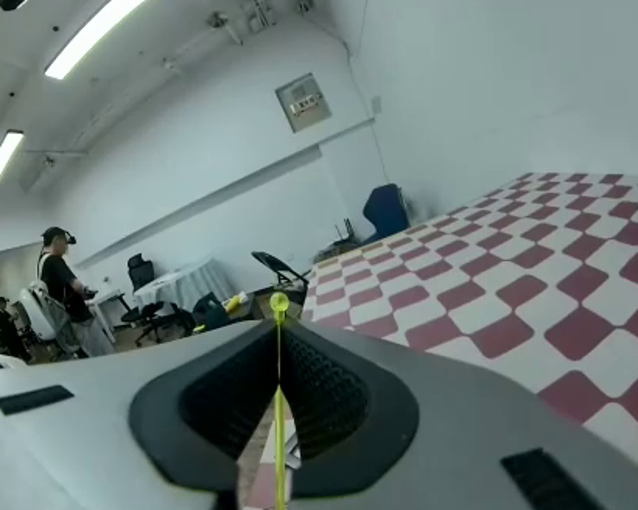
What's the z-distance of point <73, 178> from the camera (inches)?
Around 100.6 in
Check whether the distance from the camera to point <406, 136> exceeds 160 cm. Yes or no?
Yes
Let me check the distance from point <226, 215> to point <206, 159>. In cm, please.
Around 75.7 cm
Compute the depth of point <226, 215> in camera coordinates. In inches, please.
Around 108.7 in
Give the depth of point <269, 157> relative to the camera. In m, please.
Around 2.483 m
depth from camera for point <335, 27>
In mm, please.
Around 1899 mm
